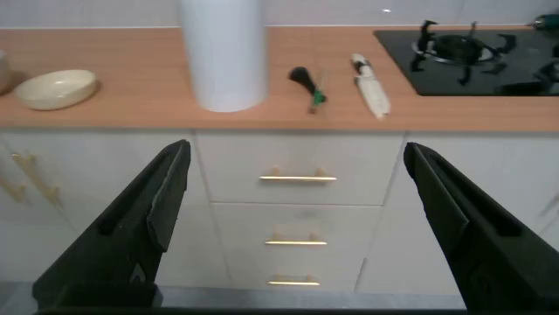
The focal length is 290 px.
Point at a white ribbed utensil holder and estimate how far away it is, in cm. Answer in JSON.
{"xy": [222, 52], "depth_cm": 44.2}
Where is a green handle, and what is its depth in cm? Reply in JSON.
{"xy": [307, 85], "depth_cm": 56.2}
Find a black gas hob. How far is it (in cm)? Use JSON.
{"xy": [468, 57], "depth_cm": 65.8}
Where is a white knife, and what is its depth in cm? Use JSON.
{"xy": [369, 82], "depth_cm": 56.1}
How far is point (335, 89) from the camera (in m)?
0.570
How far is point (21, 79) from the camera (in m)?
0.634
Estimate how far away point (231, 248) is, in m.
0.767
